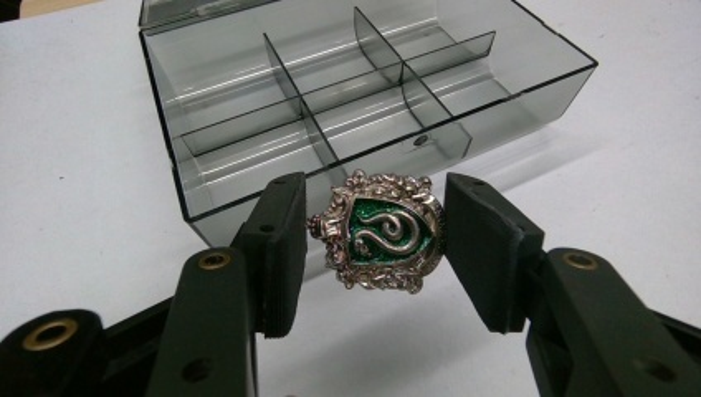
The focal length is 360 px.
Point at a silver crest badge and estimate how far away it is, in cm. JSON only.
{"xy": [377, 227], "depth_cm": 9.1}
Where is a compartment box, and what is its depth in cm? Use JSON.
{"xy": [271, 85], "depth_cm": 21.7}
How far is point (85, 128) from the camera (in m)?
0.20
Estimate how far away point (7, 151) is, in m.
0.20
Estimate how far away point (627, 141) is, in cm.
18.9
